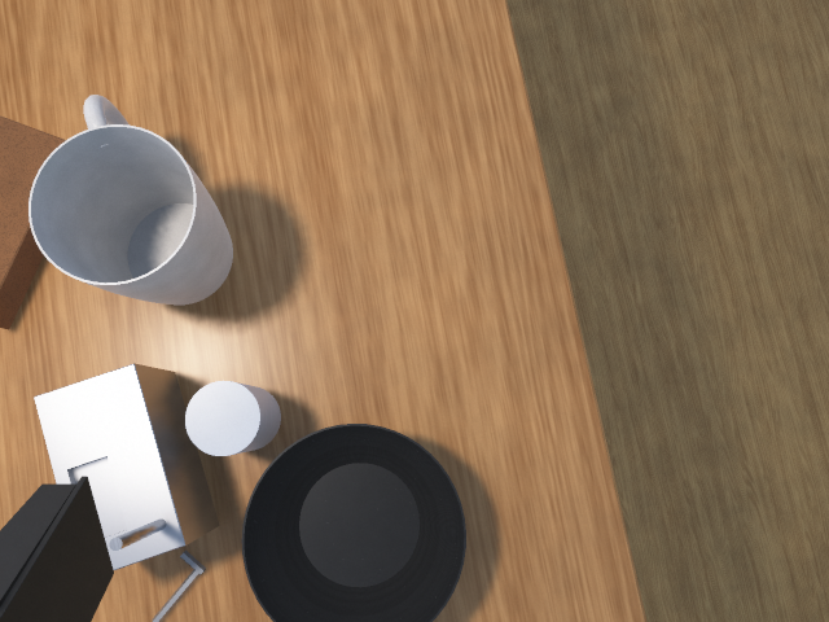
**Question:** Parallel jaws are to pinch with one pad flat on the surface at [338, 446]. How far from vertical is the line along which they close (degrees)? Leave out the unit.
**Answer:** 62

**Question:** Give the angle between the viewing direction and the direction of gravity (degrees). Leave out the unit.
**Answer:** 9

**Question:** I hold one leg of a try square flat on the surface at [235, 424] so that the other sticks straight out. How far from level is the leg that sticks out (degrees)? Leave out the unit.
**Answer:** 90

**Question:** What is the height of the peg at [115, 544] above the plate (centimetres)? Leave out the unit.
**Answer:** 5.6

